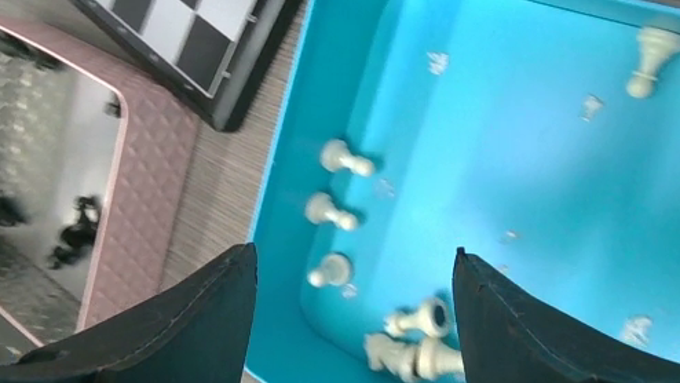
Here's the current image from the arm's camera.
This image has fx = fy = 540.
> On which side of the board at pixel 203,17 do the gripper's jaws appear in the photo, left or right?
Right.
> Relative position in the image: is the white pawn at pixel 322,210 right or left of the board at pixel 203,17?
Right.
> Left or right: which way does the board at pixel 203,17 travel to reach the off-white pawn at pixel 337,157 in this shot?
Right.
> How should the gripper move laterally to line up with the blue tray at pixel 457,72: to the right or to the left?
Right.
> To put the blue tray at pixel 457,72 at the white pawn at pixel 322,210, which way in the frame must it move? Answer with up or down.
Down.
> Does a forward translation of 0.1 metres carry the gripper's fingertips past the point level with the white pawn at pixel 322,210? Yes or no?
Yes.
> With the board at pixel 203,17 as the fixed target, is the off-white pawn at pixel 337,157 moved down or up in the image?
Up.
